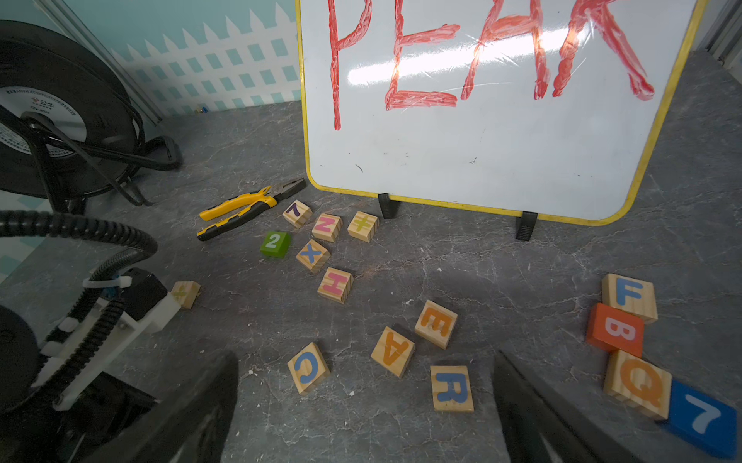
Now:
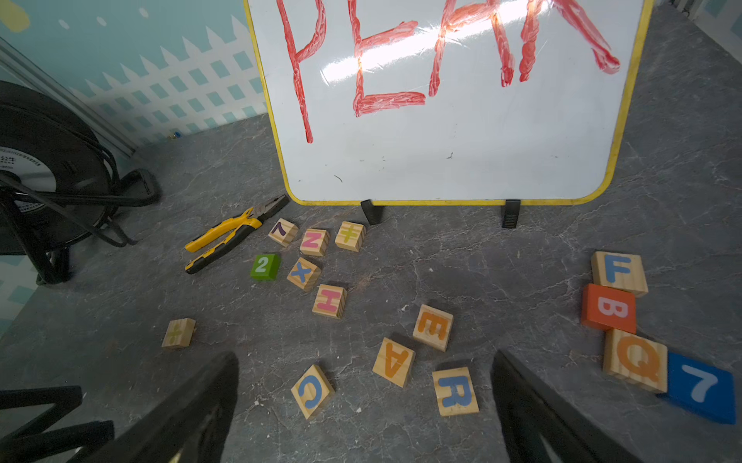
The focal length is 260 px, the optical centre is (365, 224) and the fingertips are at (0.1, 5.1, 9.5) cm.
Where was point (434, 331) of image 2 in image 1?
[436, 327]
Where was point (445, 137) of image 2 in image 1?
[470, 141]
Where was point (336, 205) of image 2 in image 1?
[352, 194]
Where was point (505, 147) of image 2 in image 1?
[529, 159]
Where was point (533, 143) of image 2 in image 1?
[558, 159]
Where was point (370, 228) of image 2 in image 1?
[384, 222]
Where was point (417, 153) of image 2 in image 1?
[441, 154]
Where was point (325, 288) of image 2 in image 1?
[332, 272]
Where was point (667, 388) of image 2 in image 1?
[669, 415]
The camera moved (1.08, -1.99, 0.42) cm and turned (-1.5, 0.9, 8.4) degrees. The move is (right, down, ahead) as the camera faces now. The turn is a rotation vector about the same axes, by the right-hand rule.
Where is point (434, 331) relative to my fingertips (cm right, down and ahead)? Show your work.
Match in image 1: (436, 327)
Lens distortion: small
Without the rotation = (436, 327) rotated by (1.5, -0.9, -8.4) degrees = (445, 308)
Parallax in y = 308 - 331 = -23 px
Pixels from centre = 308 - 224 = 84 px
Depth = (focal length * move down - pixels from centre * move ahead) / parallax = (260 * (-1.99) - 84 * 0.42) / (-23) = (-517.4 - 35.28) / (-23) = -552.68 / (-23) = 24.0 cm
Right of the camera: about 6.4 cm
Down from the camera: about 9.3 cm
From the fingertips = (right, down, depth) - fingertips = (6.4, 9.3, 24.0) - (0.1, 5.1, 9.5) = (6.3, 4.2, 14.5) cm
Between the fingers? no
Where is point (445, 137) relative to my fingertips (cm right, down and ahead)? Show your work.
Match in image 1: (470, 141)
Lens distortion: small
Without the rotation = (470, 141) rotated by (1.5, -0.9, -8.4) degrees = (453, 120)
Parallax in y = 120 - 137 = -17 px
Pixels from centre = 120 - 224 = -104 px
Depth = (focal length * move down - pixels from centre * move ahead) / parallax = (260 * (-1.99) - (-104) * 0.42) / (-17) = (-517.4 - (-43.68)) / (-17) = -473.72 / (-17) = 27.9 cm
Right of the camera: about 8.6 cm
Down from the camera: about -8.7 cm
From the fingertips = (right, down, depth) - fingertips = (8.6, -8.7, 27.9) - (0.1, 5.1, 9.5) = (8.5, -13.8, 18.4) cm
Between the fingers? no
